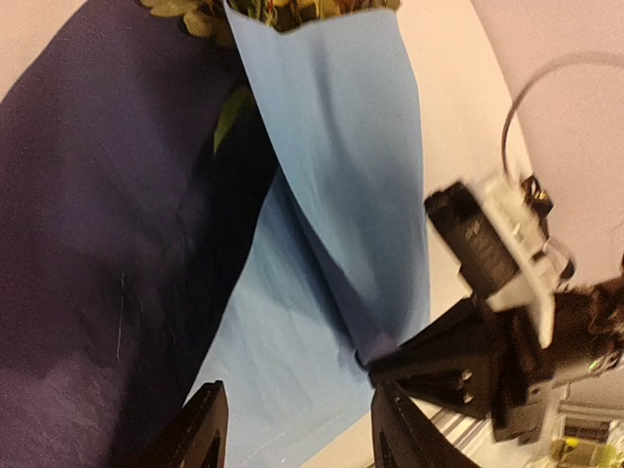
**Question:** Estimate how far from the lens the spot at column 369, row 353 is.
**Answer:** 21.1cm.

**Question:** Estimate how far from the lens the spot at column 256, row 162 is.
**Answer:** 23.5cm.

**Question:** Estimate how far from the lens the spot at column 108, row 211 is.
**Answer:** 17.8cm.

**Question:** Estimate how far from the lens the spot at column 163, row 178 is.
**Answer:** 19.8cm.

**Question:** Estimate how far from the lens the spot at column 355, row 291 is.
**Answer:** 23.3cm.

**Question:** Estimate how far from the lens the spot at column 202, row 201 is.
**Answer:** 21.1cm.

